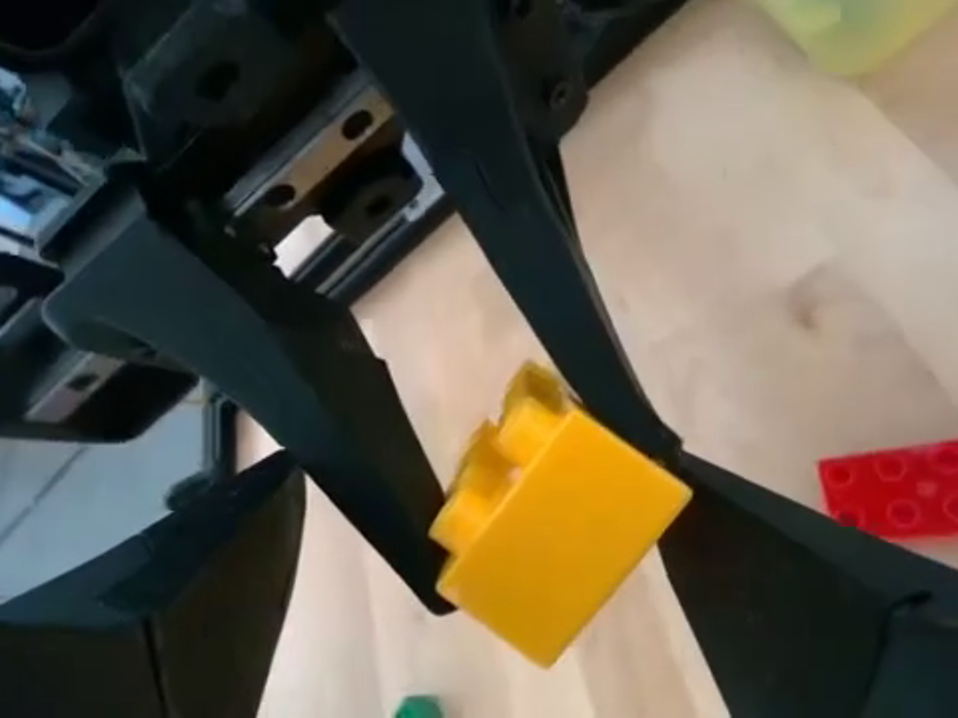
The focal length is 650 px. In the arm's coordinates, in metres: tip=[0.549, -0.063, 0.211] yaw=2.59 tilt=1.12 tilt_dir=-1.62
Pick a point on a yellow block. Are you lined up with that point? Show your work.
Yellow block: at (565, 505)
Spot straight below the gripper: (865, 629)
Error right in the image ≈ 0.019 m (measured parallel to the ground, though from here the point appears left of the landing spot)
Error up in the image ≈ -0.012 m (measured parallel to the ground, though from here the point appears above the landing spot)
Image right, in the arm's axes = (cos(yaw), sin(yaw)) = (cos(2.59), sin(2.59)) = (-0.852, 0.524)
Image up, in the arm's axes = (-sin(yaw), cos(yaw)) = (-0.524, -0.852)
Move = error right * image right + error up * image up = 0.019 * (-0.852, 0.524) + (-0.012) * (-0.524, -0.852) = (-0.010, 0.020) m
Target = tip + move = (0.549, -0.063) + (-0.010, 0.020) = (0.539, -0.043) m
Length of the move = sqrt((-0.010)^2 + 0.020^2) = 0.022 m
Lined up (within 0.02 m)? 0.022 >= 0.02, so no
